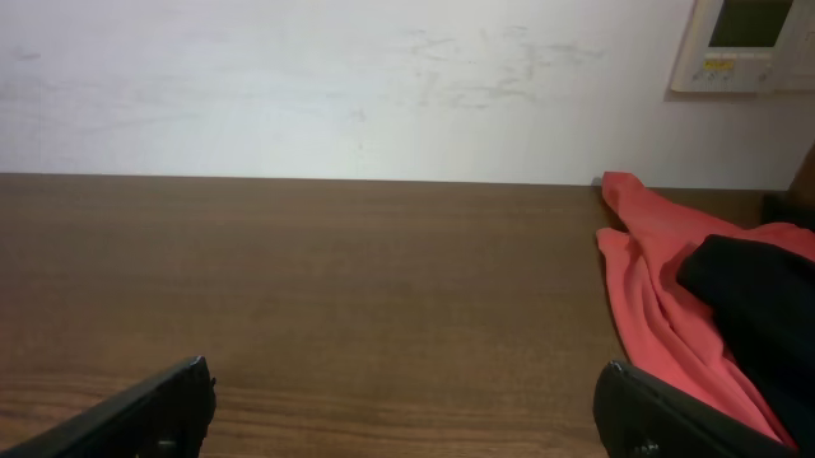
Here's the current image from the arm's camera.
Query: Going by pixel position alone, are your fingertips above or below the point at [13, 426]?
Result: above
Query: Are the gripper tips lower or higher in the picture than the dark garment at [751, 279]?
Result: lower
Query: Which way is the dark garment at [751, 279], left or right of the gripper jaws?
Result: right
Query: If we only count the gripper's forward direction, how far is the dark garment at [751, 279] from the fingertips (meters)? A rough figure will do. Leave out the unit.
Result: 0.22
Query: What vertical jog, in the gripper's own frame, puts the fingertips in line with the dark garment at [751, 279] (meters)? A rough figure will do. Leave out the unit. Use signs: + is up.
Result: -0.11
